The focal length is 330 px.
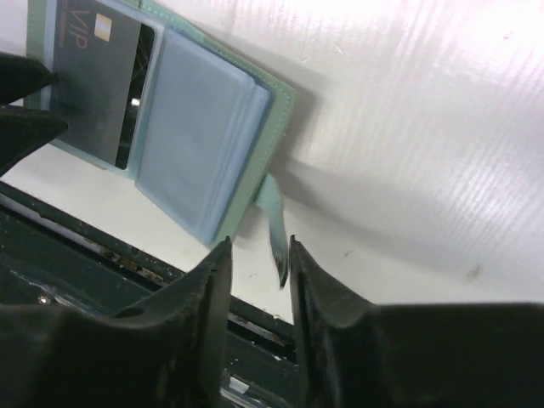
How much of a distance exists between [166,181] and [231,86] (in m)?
0.071

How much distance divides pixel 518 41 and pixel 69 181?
0.910 feet

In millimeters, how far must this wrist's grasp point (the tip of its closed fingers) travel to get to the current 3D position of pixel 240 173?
41

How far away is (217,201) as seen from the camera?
0.177m

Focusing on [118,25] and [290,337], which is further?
[290,337]

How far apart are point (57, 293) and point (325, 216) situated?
0.275 meters

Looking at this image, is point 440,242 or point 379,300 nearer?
point 440,242

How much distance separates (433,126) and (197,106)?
0.364ft

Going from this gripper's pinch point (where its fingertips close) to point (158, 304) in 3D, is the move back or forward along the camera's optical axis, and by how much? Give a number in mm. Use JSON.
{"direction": "back", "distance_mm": 69}

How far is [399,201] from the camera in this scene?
0.539 feet

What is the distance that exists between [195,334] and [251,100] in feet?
0.352

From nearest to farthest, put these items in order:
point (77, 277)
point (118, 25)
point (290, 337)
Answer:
1. point (118, 25)
2. point (290, 337)
3. point (77, 277)

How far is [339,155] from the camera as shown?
166 millimetres

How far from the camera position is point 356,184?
0.169m

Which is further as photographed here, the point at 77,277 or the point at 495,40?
the point at 77,277

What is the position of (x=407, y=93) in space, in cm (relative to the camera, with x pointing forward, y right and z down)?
(14.5, 5.8, -4.9)

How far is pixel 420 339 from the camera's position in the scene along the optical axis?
0.106 feet

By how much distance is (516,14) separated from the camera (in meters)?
0.123

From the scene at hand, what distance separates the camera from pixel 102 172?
0.231 meters

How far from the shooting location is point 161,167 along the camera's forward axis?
0.190 m

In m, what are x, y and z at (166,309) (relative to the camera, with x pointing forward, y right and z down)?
(0.077, -0.025, 0.024)

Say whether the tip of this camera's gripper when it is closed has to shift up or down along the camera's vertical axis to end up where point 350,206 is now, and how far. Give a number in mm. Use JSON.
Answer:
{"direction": "up", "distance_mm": 19}

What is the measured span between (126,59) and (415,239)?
0.176 meters

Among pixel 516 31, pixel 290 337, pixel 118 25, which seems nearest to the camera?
pixel 516 31

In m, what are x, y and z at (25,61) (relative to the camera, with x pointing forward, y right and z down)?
(0.177, -0.134, -0.077)

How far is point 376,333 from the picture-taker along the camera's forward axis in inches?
1.30

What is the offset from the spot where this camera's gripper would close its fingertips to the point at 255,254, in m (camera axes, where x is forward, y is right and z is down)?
(0.060, -0.006, 0.011)
